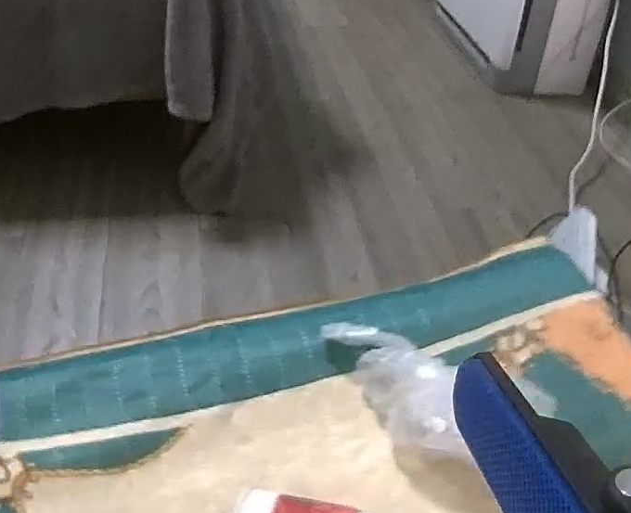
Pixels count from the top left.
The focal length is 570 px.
For the log: distance between the spot at pixel column 122, row 84 and the spot at pixel column 379, row 247 (cm)? Tell me briefly. My estimate is 38.3 cm.
distance camera the spot at pixel column 501, row 288
Answer in cm. Tell me briefly. That's 37.9 cm.
Does the spot at pixel column 122, row 84 or the spot at pixel column 584, row 44 sit farther from the camera? Tell me briefly. The spot at pixel column 584, row 44 sits farther back.
Kindly provide the distance between the spot at pixel column 584, row 44 and the spot at pixel column 595, row 296. Answer in cm. Tell me briefly. About 81.1 cm.
Camera-to-spot at pixel column 595, row 296 range (cm)? Tell me briefly. It's about 39.1 cm away.
